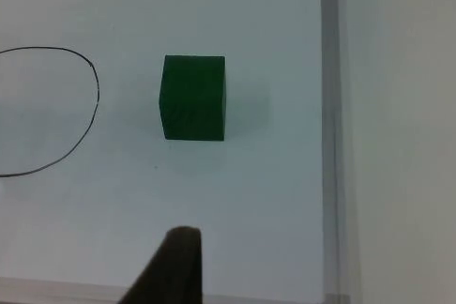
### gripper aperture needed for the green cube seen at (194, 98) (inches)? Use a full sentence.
The width across the green cube seen at (194, 98) works out to 2 inches.

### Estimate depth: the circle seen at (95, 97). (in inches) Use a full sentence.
Judging by eye, the circle seen at (95, 97) is 20 inches from the camera.

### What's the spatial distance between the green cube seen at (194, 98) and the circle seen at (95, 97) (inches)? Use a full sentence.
distance from the green cube seen at (194, 98) to the circle seen at (95, 97) is roughly 5 inches

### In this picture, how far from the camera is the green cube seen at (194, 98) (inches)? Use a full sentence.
Judging by eye, the green cube seen at (194, 98) is 17 inches from the camera.

